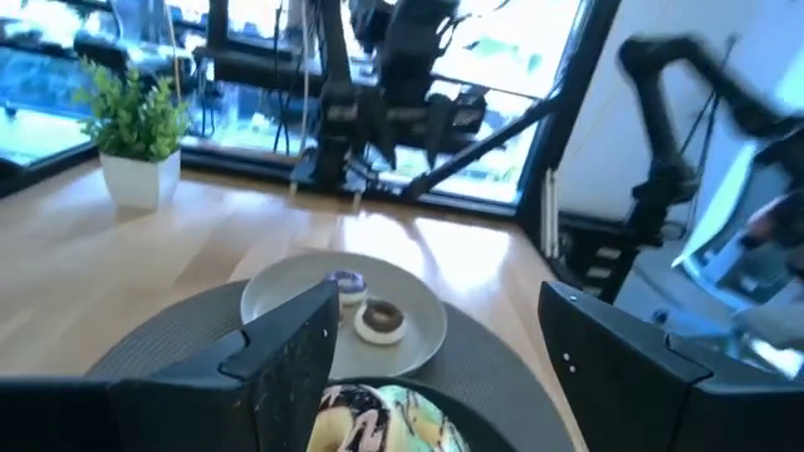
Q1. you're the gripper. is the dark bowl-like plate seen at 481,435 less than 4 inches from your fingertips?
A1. Nope.

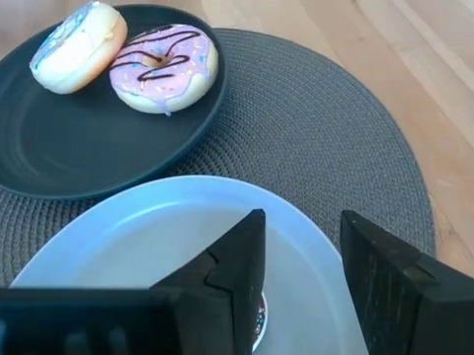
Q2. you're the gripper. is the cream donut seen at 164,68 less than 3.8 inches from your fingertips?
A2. Nope.

